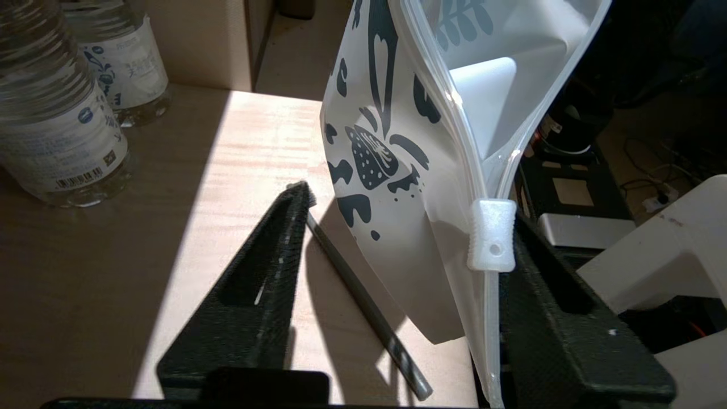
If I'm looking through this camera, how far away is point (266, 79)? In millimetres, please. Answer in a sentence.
In camera coordinates, point (266, 79) has a depth of 1399 mm.

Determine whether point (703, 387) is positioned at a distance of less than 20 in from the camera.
Yes.

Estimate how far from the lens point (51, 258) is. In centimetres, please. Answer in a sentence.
Point (51, 258) is at a depth of 23.6 cm.

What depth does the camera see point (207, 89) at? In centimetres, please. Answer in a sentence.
Point (207, 89) lies at roughly 34.9 cm from the camera.

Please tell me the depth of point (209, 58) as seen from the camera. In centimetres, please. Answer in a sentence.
The camera sees point (209, 58) at a depth of 32.4 cm.

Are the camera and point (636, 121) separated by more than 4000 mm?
No.

